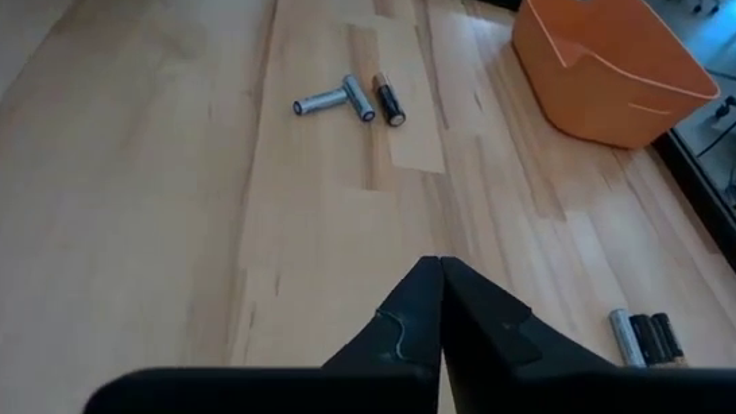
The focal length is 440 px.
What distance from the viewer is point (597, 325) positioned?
0.27m

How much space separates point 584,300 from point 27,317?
29.7 cm

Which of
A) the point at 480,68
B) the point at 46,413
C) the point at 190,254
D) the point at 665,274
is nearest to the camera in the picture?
the point at 46,413

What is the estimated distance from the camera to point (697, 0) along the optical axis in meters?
3.84

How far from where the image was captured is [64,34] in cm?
29.8

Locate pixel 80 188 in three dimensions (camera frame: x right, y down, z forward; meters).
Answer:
(-0.148, -0.010, 0.233)

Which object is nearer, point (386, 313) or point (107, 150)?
point (386, 313)

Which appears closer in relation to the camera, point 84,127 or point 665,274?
point 84,127

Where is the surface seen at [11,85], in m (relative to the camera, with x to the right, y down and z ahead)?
(-0.204, -0.070, 0.261)

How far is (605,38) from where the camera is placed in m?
0.48

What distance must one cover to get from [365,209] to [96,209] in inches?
5.66

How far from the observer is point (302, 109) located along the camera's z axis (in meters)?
0.31

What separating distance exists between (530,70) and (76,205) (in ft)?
1.28

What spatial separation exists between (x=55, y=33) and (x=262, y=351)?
255mm

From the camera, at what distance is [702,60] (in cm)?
300.6

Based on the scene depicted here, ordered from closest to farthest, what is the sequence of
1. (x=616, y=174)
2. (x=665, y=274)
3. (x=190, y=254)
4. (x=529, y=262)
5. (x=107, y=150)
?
1. (x=190, y=254)
2. (x=107, y=150)
3. (x=529, y=262)
4. (x=665, y=274)
5. (x=616, y=174)

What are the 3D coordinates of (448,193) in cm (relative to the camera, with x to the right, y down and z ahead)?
(5.7, -0.9, 30.5)

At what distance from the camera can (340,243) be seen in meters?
0.26

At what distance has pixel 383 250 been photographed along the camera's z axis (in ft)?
0.86

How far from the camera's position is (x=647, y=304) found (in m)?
0.29

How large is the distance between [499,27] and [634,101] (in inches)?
7.93

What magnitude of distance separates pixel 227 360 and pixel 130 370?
0.125 ft

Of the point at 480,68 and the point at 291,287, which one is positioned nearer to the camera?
the point at 291,287
